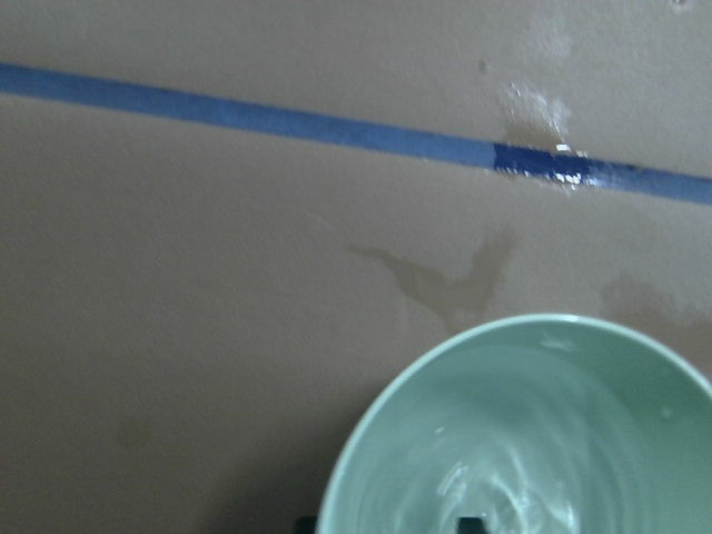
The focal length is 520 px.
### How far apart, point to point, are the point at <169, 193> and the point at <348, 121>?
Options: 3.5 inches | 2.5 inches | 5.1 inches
2.5 inches

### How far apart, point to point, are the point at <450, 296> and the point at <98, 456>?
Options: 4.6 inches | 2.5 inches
4.6 inches

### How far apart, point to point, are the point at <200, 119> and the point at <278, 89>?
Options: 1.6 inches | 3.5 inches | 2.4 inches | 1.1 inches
1.1 inches

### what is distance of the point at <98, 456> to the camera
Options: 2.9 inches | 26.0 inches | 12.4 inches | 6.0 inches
6.0 inches

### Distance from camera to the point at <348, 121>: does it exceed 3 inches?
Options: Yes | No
Yes

